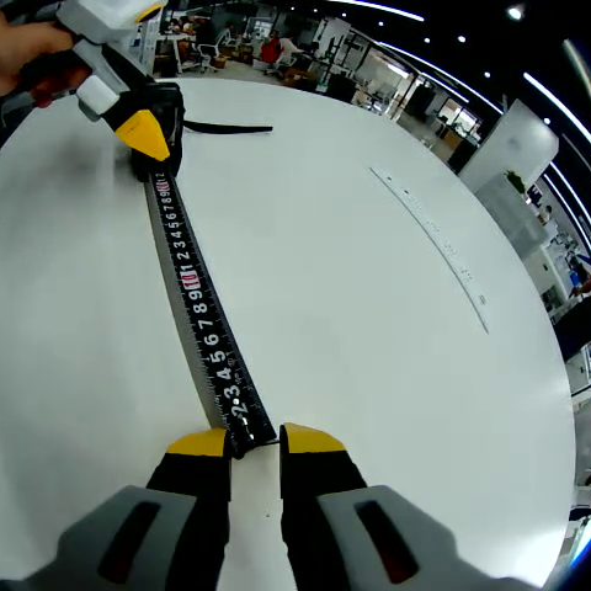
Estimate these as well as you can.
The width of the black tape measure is three centimetres.
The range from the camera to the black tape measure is thirteen centimetres.
